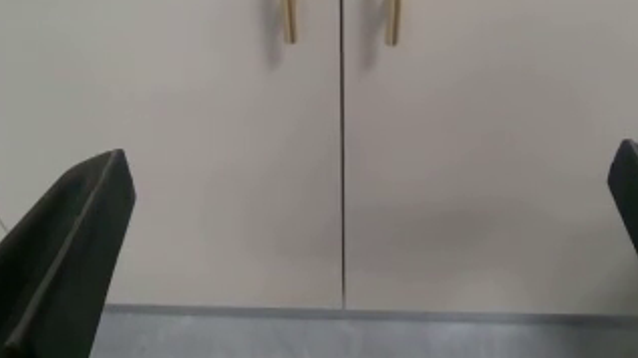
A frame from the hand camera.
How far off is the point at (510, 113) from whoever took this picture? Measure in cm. 60.4 centimetres, roughly.
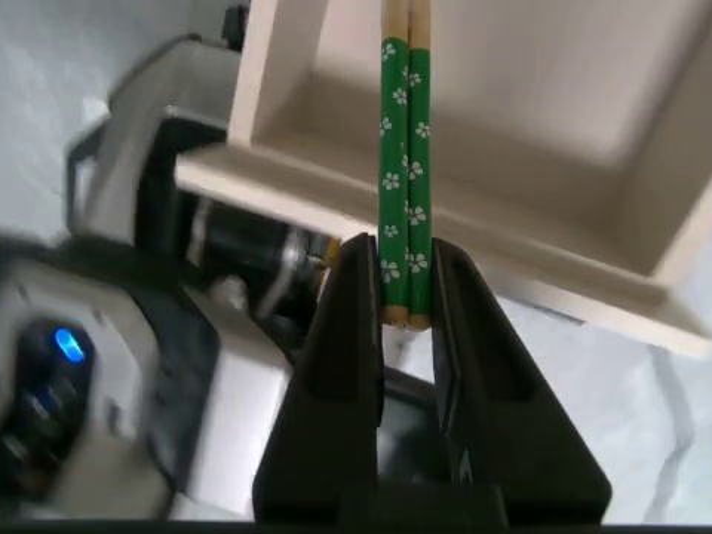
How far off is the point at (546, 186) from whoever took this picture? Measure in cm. 47.6 centimetres, roughly.
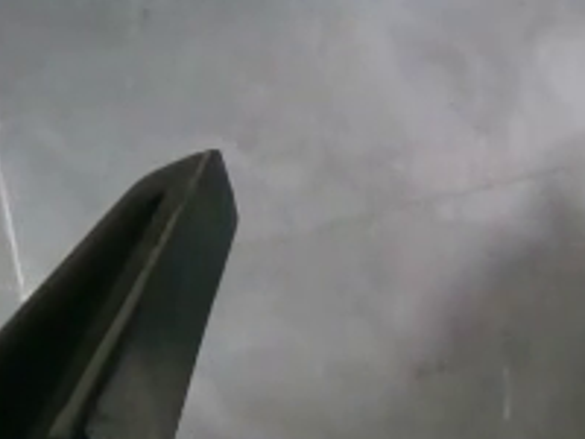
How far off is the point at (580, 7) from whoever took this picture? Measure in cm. 74.4 centimetres, roughly.
